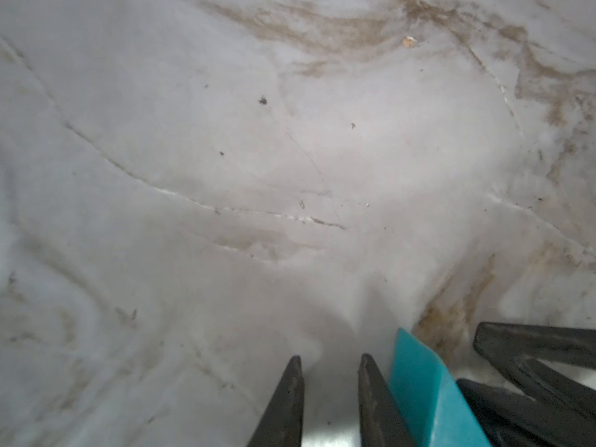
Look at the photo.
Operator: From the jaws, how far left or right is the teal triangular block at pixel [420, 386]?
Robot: right: 1.1 inches
